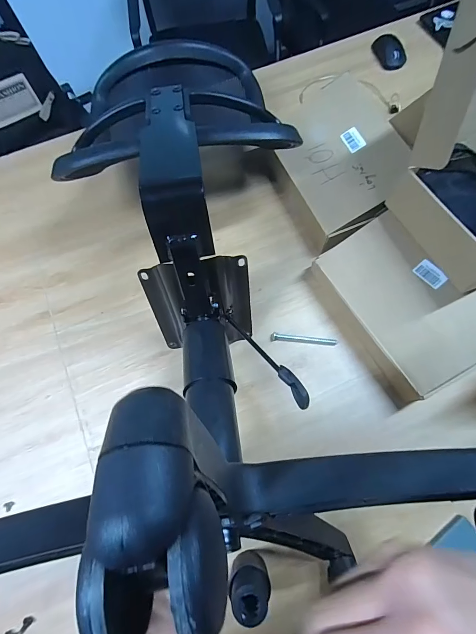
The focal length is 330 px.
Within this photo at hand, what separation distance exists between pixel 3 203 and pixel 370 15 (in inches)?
73.67

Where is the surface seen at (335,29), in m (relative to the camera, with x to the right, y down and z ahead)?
(0.504, -1.485, 1.679)

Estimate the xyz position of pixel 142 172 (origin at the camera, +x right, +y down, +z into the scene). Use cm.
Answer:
(-11.4, -17.3, 39.1)

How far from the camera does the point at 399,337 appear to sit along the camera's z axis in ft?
1.802

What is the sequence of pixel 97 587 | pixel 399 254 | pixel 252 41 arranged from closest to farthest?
pixel 97 587 < pixel 399 254 < pixel 252 41

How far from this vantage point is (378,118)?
641 millimetres

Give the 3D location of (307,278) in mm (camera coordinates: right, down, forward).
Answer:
(141, -80, 666)

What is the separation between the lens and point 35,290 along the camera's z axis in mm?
695

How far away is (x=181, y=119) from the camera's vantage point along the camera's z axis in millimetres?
466

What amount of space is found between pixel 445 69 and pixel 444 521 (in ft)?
2.104

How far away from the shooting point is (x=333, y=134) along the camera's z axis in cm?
65.9

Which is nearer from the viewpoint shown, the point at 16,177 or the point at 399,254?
the point at 399,254

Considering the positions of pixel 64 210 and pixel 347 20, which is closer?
pixel 64 210

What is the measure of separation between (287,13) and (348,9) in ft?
1.411

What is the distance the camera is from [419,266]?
562mm

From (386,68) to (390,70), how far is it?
13mm

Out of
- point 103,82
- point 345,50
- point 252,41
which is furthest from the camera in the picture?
point 252,41

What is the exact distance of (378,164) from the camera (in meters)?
0.611

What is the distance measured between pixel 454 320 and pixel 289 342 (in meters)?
0.275

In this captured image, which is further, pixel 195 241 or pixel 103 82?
pixel 103 82

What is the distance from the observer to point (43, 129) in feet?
3.043

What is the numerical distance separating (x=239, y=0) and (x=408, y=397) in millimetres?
1756

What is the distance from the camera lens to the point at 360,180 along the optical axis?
0.624 m
